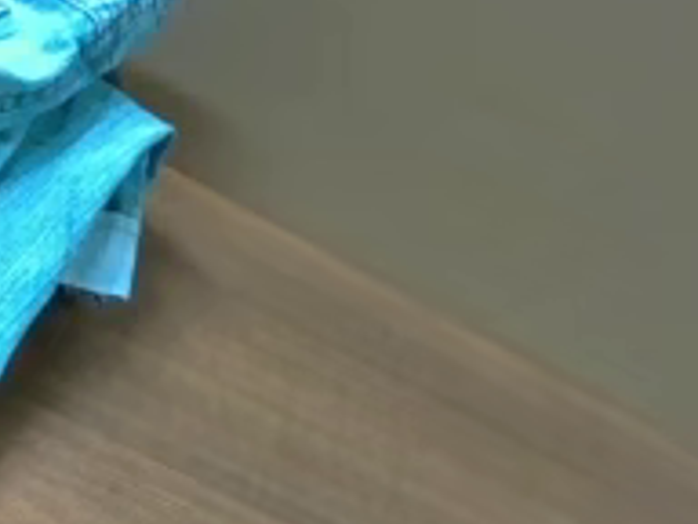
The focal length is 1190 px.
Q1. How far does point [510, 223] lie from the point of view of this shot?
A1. 61.9 centimeters

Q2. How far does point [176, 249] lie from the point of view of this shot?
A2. 55.0 centimeters

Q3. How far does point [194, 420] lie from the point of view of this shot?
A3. 44.4 centimeters

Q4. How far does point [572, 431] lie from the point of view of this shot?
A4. 60.2 centimeters

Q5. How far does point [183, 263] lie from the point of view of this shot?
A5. 54.3 centimeters

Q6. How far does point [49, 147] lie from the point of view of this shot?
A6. 41.2 centimeters

